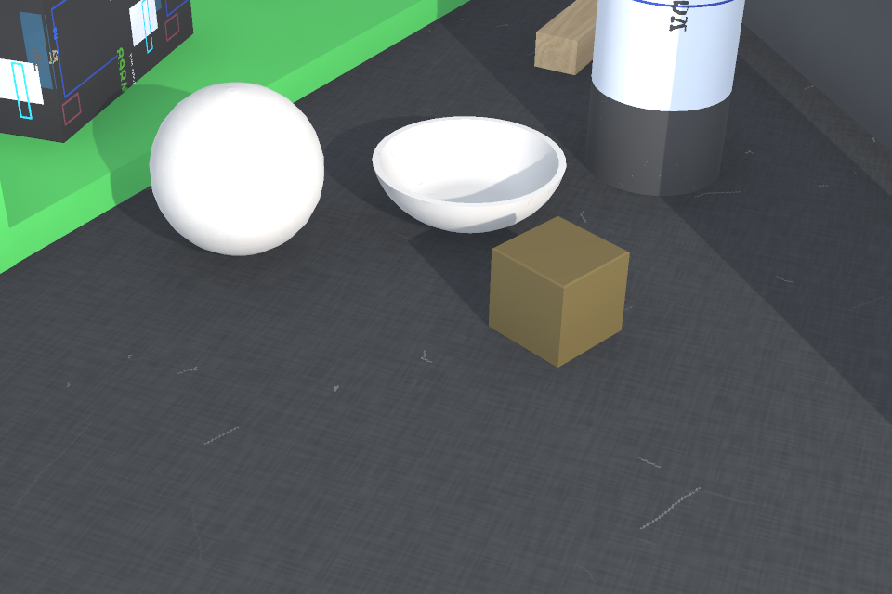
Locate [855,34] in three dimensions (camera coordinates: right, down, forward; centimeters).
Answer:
(19.2, -12.3, 63.0)

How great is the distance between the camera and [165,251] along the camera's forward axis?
1.740ft

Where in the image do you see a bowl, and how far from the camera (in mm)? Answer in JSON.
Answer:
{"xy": [468, 172], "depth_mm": 578}

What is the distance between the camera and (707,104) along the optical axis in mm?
556

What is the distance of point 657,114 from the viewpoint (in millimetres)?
554

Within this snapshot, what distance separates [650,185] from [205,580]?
277 millimetres

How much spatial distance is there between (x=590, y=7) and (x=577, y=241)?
0.266 metres

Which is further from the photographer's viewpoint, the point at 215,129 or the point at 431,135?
the point at 431,135

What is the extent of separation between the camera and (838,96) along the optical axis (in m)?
0.651

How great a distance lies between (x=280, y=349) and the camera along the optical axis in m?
0.477

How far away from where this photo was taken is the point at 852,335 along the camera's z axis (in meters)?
0.490

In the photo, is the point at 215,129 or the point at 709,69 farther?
the point at 709,69

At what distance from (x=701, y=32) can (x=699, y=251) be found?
87 millimetres

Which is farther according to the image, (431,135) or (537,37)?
(537,37)

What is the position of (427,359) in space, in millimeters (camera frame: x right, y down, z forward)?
(-6, 22, 473)

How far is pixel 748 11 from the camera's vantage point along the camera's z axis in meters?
0.731

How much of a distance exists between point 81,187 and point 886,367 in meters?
0.318

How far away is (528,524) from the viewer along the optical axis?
404 millimetres
